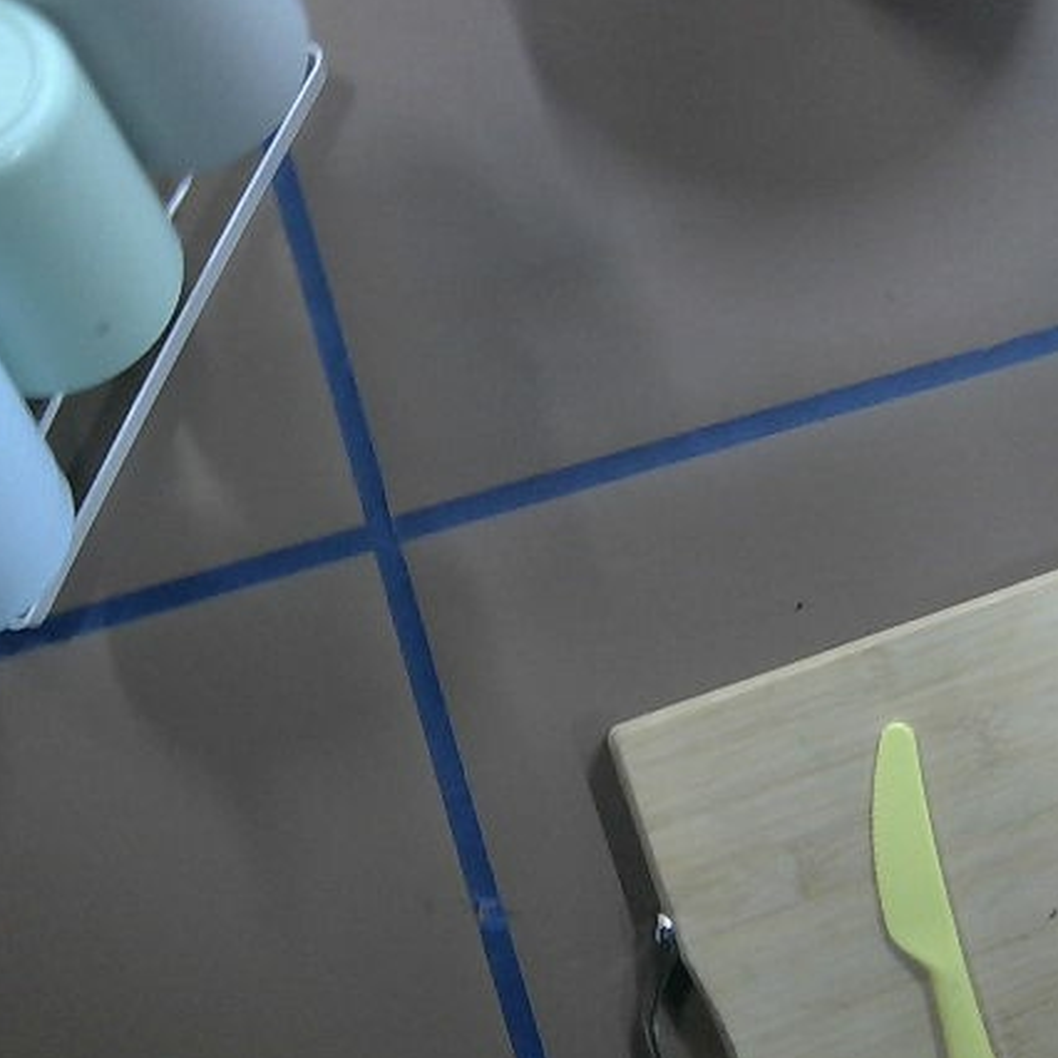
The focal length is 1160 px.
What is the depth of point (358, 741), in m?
0.400
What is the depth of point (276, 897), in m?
0.391
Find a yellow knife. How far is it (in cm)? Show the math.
Position in the image: (917, 907)
Endpoints: (885, 923), (950, 907)
Apparent span = √((950 − 885)² + (923 − 907)²) = 67 px
Real span ≈ 2.3 cm
Distance = focal length × real span / apparent span = 1160 × 2.3 / 67 = 39.8 cm
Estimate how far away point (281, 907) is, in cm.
39.1
